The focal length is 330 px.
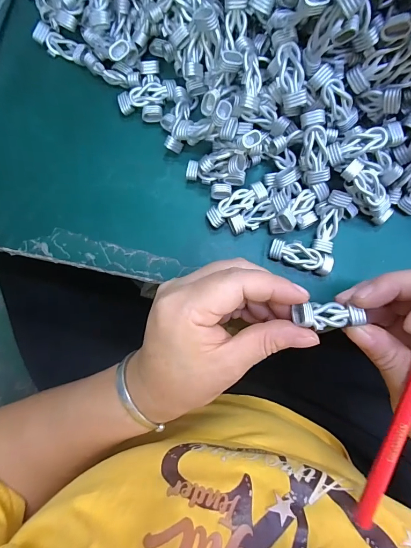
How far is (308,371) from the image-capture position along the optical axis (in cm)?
35.9

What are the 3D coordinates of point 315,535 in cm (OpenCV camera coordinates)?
(5.8, 13.8, 17.5)

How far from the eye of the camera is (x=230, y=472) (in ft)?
0.61

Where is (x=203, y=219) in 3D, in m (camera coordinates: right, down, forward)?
(-0.001, -0.041, 0.249)

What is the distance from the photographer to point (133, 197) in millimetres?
256

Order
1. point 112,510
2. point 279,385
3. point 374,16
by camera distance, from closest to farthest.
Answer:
point 112,510 < point 374,16 < point 279,385

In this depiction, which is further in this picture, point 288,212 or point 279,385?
point 279,385

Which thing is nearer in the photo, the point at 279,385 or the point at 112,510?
the point at 112,510

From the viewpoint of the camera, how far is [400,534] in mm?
175

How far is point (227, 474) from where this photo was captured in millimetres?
184

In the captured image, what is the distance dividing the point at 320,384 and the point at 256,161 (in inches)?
9.52

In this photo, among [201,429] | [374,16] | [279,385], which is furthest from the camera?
[279,385]

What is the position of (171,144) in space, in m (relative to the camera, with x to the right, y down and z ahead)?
(-0.025, -0.095, 0.243)

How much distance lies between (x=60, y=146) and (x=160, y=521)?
0.26 m

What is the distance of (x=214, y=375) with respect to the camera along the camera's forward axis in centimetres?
18.3

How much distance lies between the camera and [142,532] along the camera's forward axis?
0.15m

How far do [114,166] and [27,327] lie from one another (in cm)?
25.3

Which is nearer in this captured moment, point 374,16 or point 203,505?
point 203,505

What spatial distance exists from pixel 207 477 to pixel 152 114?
0.24 m

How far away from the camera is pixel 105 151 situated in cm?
25.9

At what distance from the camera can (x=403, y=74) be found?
0.663 ft

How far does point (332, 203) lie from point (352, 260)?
46mm

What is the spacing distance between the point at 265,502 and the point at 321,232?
0.574 feet
